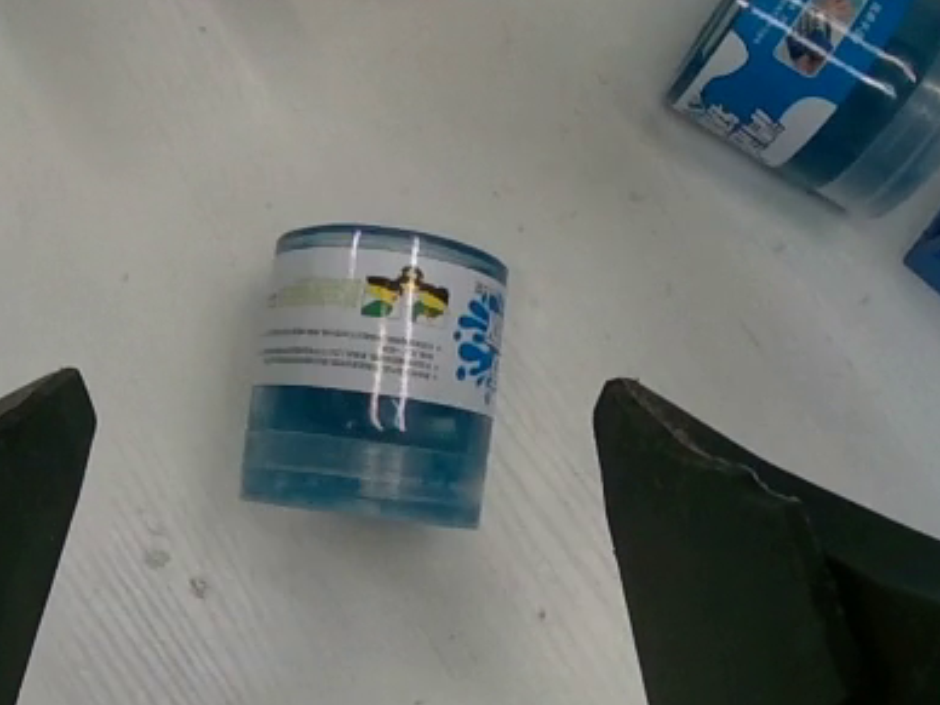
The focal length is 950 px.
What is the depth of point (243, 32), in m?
0.314
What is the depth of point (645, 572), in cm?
12.5
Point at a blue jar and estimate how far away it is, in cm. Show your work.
Location: (383, 328)
Edge pixels: (358, 512), (394, 228)
Apparent span = sqrt((394 - 358)^2 + (512 - 228)^2) = 286 px
Physical span: about 6.9 cm
Depth = focal length * physical span / apparent span = 950 * 6.9 / 286 = 22.9 cm
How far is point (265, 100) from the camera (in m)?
0.309
